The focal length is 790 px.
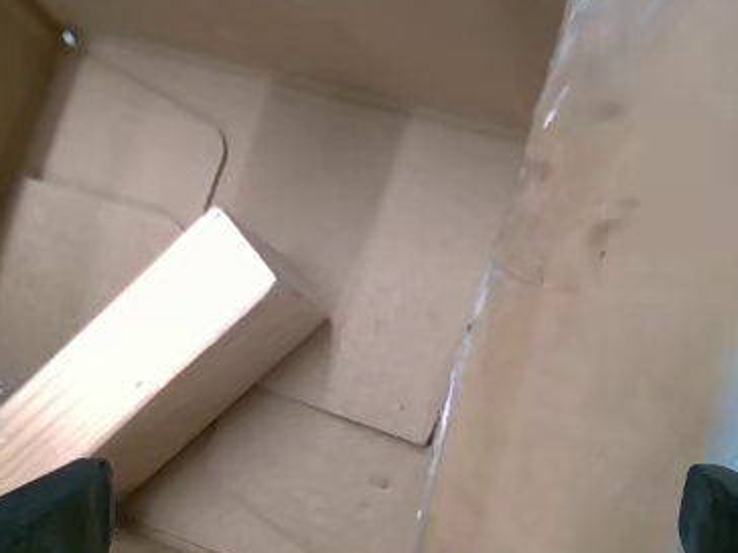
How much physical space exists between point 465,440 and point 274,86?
196mm

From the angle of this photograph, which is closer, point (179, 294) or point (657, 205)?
point (657, 205)

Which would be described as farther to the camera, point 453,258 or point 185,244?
point 453,258

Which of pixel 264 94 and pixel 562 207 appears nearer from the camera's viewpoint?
pixel 562 207

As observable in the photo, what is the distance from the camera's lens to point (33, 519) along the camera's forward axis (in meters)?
0.08

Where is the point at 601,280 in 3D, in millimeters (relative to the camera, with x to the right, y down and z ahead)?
(50, 1, 174)

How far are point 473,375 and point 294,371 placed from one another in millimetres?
120

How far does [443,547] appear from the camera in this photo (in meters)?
0.18

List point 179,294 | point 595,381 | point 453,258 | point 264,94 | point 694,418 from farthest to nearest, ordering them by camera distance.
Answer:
1. point 264,94
2. point 453,258
3. point 179,294
4. point 595,381
5. point 694,418

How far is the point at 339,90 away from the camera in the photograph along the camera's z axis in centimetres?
32.8

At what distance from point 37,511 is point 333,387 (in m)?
0.22

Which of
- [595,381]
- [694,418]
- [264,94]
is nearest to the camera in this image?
[694,418]

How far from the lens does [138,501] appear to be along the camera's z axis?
304 mm

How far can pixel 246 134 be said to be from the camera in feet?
1.09

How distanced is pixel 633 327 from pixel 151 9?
233mm

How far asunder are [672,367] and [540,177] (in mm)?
66

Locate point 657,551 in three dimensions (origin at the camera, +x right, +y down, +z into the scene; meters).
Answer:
(0.052, 0.050, 0.139)

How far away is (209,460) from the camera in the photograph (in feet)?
0.99

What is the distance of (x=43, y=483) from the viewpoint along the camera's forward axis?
0.09 metres

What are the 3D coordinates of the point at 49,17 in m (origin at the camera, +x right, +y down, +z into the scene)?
(-0.139, -0.112, 0.346)

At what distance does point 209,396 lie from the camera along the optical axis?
280 mm

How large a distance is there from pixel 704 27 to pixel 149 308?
0.17m

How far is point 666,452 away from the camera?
0.15 meters
